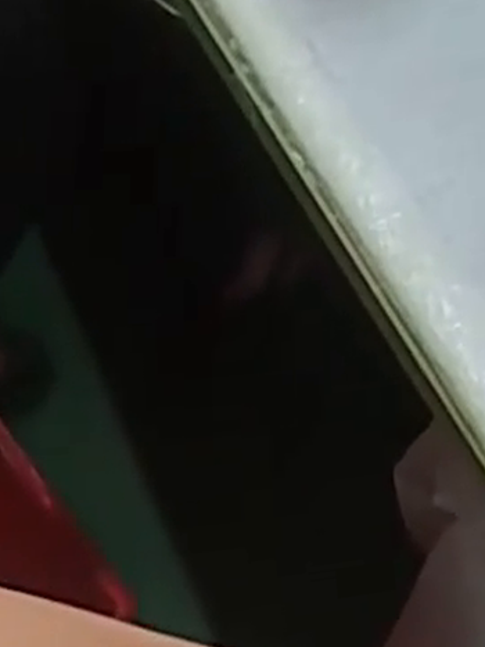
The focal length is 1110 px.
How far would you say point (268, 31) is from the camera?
0.426m

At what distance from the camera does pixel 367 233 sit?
1.193 ft

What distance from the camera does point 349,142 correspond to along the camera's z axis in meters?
0.390

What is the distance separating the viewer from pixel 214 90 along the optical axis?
114.6cm

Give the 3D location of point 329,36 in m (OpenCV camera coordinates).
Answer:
(0.033, -0.109, 0.420)

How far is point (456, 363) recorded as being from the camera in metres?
0.334

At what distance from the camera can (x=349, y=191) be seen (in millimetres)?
377

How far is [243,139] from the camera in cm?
119.4

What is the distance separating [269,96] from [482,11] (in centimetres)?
9.2

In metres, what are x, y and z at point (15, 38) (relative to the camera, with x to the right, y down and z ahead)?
(-0.221, -0.280, 1.112)

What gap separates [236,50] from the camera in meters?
0.430

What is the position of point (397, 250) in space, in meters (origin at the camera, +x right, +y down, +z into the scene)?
(0.050, -0.024, 0.357)

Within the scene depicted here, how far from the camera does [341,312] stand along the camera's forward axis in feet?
4.252
